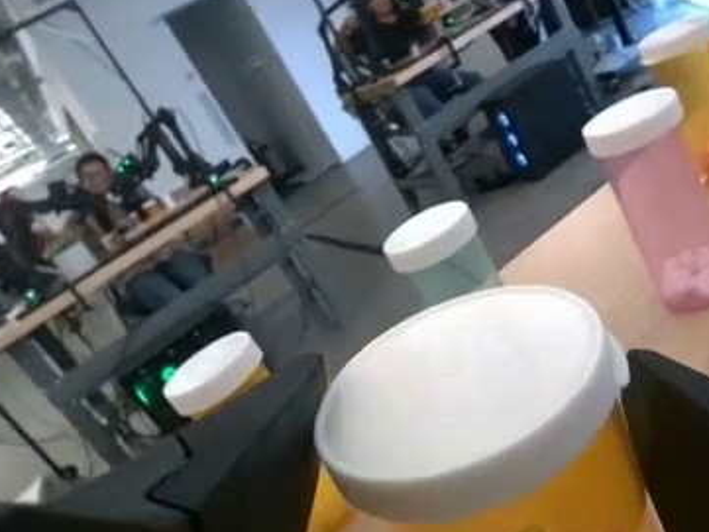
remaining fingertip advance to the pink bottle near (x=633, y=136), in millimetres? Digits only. 80
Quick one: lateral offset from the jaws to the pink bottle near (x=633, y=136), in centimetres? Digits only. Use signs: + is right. +4.9
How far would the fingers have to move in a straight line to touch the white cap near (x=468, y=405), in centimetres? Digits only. 1.9
